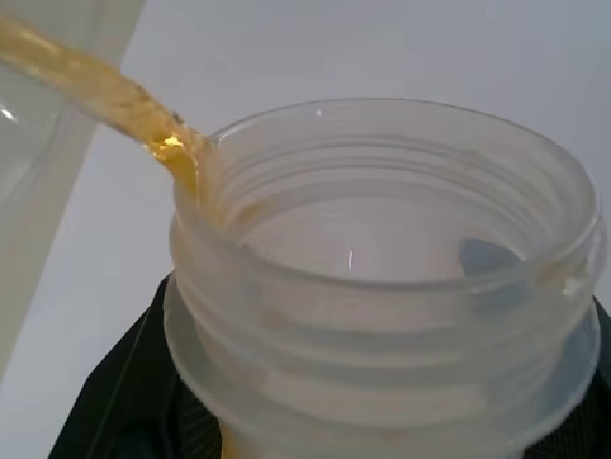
1. What's the distance from my viewpoint to the spot at (213, 435)? Give it in millimetres.
Around 70 mm.
2. What depth does the camera see the spot at (138, 365) at? Give it in millimetres.
Around 66 mm.
3. Please tell me the depth of the spot at (549, 455) as seen from the camera. Give it in millimetres.
Around 70 mm.
4. What distance separates the spot at (161, 363) from the camera? Give it in millimetres.
Around 65 mm.
5. What's the distance to the spot at (204, 419) from the camera position? Give it in millimetres.
Around 67 mm.
6. If you stretched a string from the spot at (204, 419) straight to the spot at (138, 365), how long would it be? Give it in millimetres.
Around 11 mm.
7. Next, the distance between the spot at (213, 435) and the spot at (161, 363). Give it in millimetres.
Around 14 mm.
